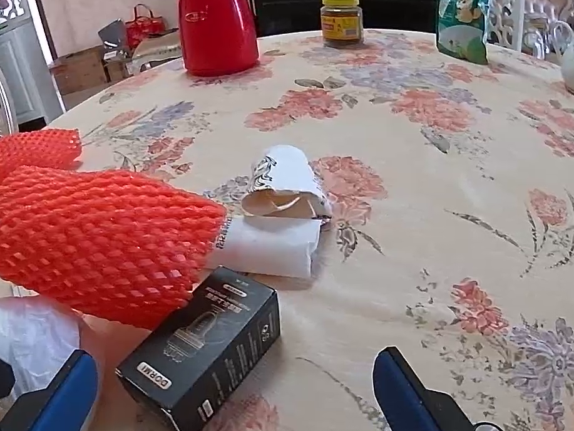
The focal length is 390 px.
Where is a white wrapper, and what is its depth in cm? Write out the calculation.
Position in the image: (265, 245)
Edge pixels: (260, 273), (266, 216)
Span in pixels = √((266 - 260)² + (273 - 216)²) = 57 px
Physical span ≈ 3.8 cm
Distance from the camera = focal length · physical span / span in pixels = 390 · 3.8 / 57 = 26.0 cm
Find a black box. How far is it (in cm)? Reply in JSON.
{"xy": [186, 369], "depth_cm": 16.9}
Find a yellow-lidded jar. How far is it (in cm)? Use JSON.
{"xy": [342, 27], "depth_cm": 65.9}
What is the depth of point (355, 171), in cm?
34.4
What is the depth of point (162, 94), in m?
0.58
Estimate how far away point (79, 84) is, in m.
3.58
